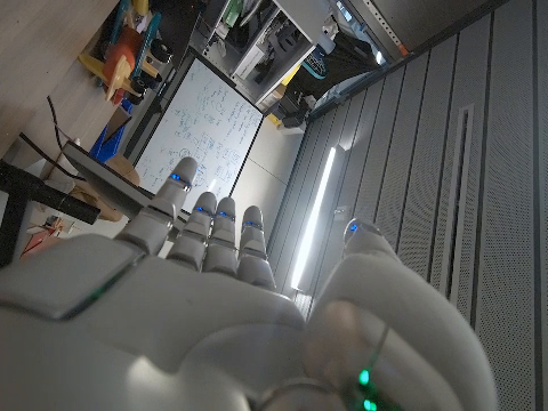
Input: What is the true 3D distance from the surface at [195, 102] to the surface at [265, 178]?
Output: approx. 0.97 meters
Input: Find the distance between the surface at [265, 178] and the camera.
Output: approx. 2.74 meters
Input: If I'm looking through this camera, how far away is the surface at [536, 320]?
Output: approx. 0.97 meters
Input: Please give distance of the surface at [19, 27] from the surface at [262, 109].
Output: approx. 2.41 meters
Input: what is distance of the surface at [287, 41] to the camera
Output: approx. 2.11 meters
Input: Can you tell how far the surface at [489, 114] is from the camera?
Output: approx. 1.48 meters
